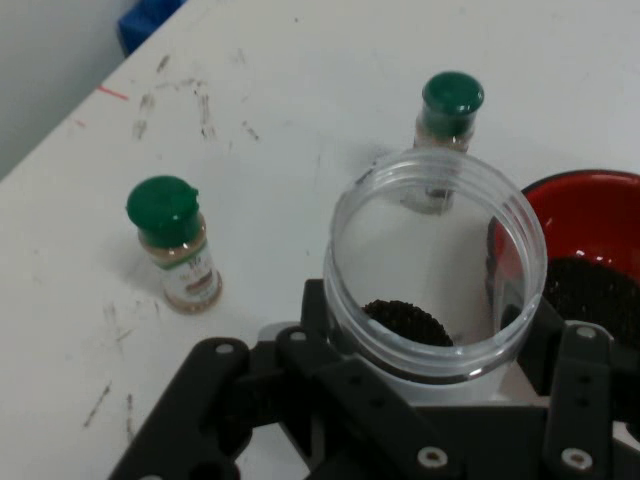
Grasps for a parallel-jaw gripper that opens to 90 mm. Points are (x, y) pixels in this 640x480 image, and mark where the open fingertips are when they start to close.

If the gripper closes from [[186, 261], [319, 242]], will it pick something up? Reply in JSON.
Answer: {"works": false, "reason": "finger_hits_object"}

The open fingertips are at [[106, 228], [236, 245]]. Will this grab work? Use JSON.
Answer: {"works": true}

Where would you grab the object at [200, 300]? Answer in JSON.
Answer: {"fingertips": [[120, 250], [225, 216]]}

